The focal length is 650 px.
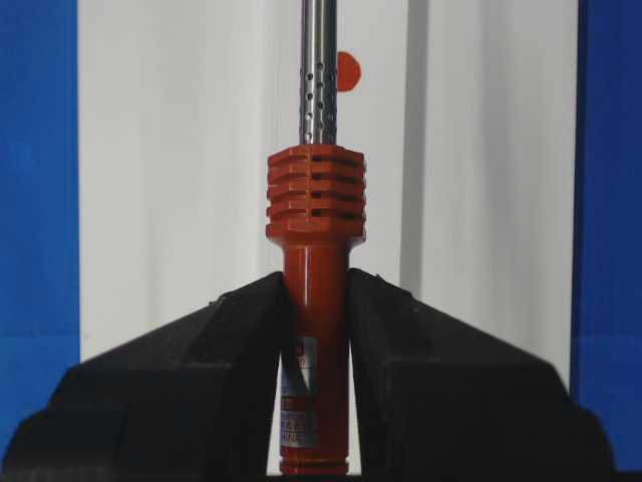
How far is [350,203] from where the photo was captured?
15.2 centimetres

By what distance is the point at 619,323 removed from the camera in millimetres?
297

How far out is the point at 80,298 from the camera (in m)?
0.285

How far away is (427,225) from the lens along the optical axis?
0.945ft

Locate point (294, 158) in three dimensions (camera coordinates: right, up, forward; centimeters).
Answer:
(-0.5, 2.1, 15.1)

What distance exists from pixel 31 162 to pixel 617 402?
28.3 cm

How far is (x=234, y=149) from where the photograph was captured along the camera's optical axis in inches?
11.10

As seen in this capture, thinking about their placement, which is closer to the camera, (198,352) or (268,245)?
(198,352)

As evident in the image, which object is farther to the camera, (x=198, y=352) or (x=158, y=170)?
(x=158, y=170)

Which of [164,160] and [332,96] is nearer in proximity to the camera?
[332,96]

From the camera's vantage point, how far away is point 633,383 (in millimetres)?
300

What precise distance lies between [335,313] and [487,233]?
157 mm

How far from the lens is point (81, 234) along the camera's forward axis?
282 mm

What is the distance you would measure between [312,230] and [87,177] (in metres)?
0.167

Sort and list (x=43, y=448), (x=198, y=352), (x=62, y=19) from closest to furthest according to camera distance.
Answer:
(x=43, y=448) < (x=198, y=352) < (x=62, y=19)

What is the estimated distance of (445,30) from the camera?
0.920 ft

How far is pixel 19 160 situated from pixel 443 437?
0.257 meters

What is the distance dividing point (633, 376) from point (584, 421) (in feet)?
0.842

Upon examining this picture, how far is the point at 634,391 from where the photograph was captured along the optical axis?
300mm

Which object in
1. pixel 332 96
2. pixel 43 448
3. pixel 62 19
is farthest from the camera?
pixel 62 19

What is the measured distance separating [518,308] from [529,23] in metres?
0.125

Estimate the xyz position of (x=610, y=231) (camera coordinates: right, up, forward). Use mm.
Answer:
(131, 9, 292)

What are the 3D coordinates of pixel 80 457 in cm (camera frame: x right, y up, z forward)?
(-2.4, -2.1, 6.7)
